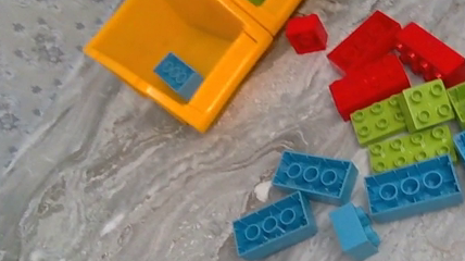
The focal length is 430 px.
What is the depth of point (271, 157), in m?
0.396
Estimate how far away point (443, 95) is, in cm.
32.0
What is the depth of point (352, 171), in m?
0.331
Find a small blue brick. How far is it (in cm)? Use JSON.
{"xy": [422, 187], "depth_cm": 30.7}
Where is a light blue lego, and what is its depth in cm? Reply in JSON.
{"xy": [323, 178], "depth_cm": 33.6}
